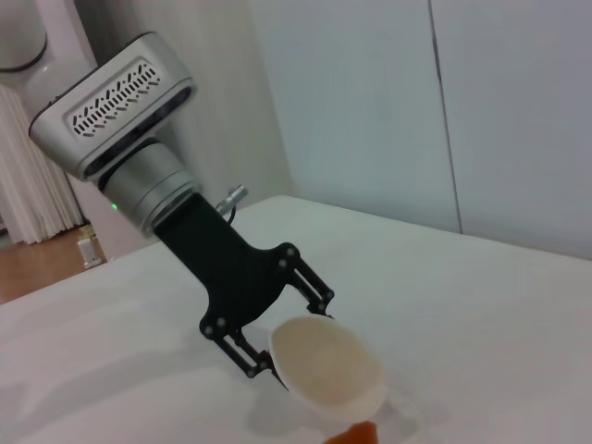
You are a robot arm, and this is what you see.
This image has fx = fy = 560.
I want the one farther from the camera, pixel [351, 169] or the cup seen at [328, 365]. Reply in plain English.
Pixel [351, 169].
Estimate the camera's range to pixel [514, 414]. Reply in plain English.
About 386 mm.
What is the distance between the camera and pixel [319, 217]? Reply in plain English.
That's 846 mm.
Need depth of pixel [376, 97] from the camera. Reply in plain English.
It's roughly 729 mm from the lens.
